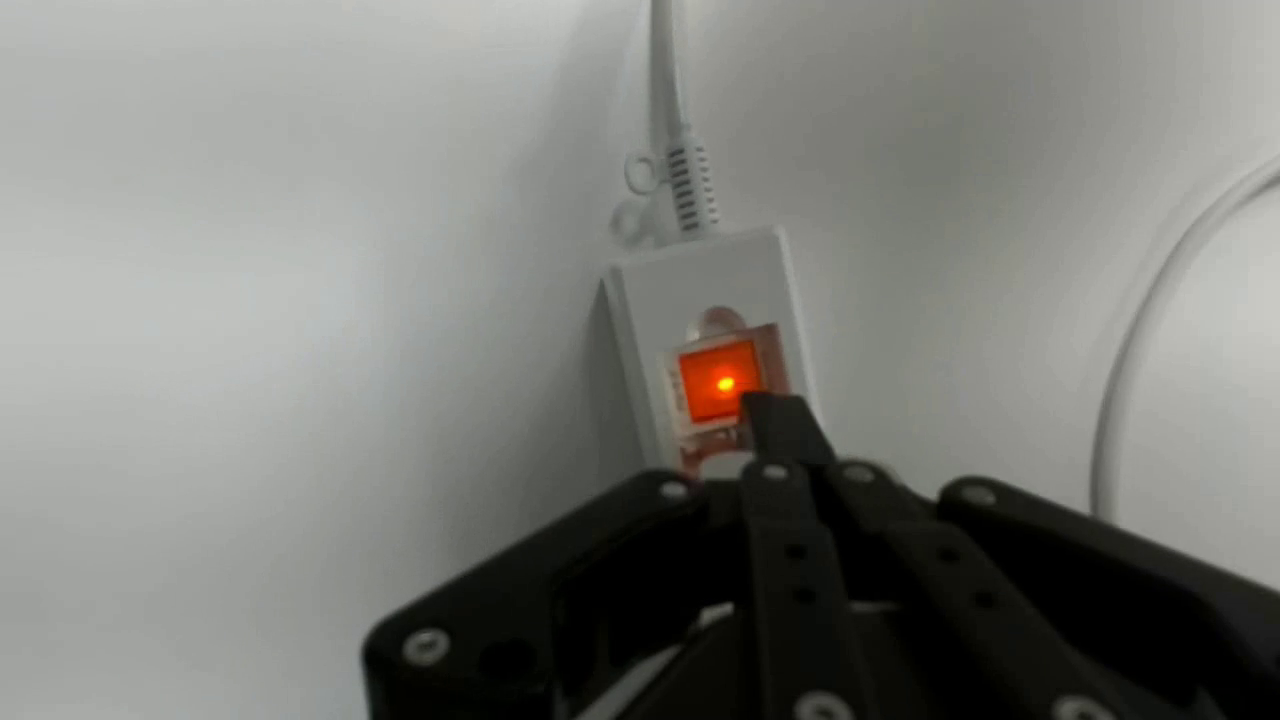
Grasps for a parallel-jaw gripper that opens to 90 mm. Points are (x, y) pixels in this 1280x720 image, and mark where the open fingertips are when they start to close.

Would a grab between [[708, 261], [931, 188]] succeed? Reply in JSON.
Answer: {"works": false, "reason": "finger_hits_object"}

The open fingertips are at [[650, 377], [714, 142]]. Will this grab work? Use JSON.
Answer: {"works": false, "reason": "finger_hits_object"}

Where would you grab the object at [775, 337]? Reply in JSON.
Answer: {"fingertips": [[565, 291], [799, 237]]}

